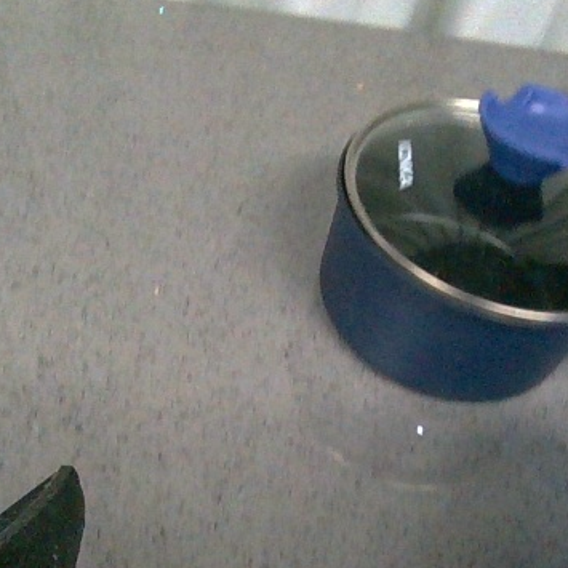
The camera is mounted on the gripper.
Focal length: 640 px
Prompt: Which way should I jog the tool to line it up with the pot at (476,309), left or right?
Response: Right

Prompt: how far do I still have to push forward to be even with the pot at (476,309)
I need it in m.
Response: 0.178 meters

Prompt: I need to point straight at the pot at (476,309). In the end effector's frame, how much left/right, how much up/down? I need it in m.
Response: 0.081 meters right, then 0.053 meters down

